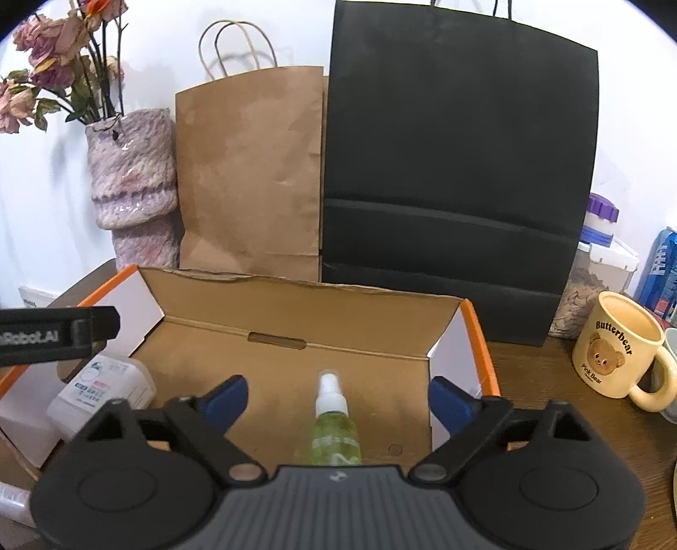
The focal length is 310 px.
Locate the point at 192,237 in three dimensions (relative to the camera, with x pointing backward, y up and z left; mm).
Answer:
(-391, 93, 203)

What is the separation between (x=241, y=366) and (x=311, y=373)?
0.06 m

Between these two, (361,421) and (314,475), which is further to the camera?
(361,421)

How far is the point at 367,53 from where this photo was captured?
0.669 ft

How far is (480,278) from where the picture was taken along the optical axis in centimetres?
28.3

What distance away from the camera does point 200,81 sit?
1.061 ft

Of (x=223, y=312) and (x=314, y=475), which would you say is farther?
(x=223, y=312)

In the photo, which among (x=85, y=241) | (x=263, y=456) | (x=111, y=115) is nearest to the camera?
(x=263, y=456)

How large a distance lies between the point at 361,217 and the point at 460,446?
0.797 ft

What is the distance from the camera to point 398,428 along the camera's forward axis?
8.65 inches

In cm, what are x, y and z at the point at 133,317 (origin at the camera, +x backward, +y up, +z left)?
(-27.3, -1.3, 21.3)

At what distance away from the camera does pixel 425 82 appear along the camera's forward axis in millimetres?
208

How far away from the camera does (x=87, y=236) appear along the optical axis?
1.657 ft

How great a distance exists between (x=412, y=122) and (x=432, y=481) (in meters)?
0.26

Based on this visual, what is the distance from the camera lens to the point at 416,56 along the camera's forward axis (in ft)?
0.65

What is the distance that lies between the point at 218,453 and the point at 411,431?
7.31 inches

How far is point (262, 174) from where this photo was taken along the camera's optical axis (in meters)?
0.32

